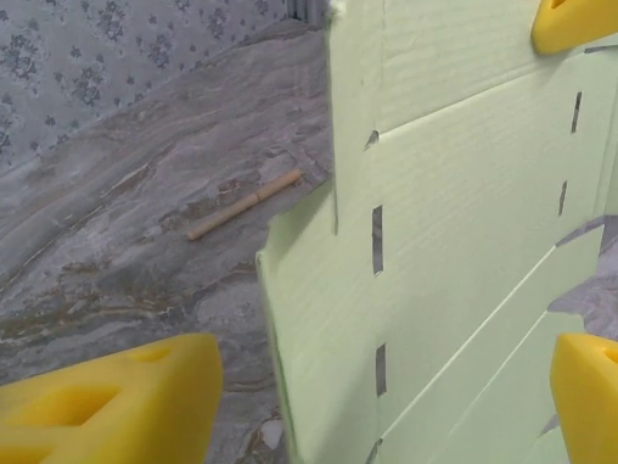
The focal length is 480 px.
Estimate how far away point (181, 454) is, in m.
0.078
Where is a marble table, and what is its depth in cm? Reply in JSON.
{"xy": [129, 193], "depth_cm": 50.6}
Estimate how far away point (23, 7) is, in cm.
49.3
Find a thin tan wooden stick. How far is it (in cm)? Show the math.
Pixel: (245, 205)
Opposite edges: (187, 236), (300, 172)
Span in pixels = √((300 - 187)² + (236 - 172)²) = 130 px
Physical span ≈ 14.1 cm
Distance = focal length · physical span / span in pixels = 480 · 14.1 / 130 = 52.1 cm
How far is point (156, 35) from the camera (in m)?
0.652
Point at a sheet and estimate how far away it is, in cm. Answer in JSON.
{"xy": [470, 205], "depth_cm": 15.7}
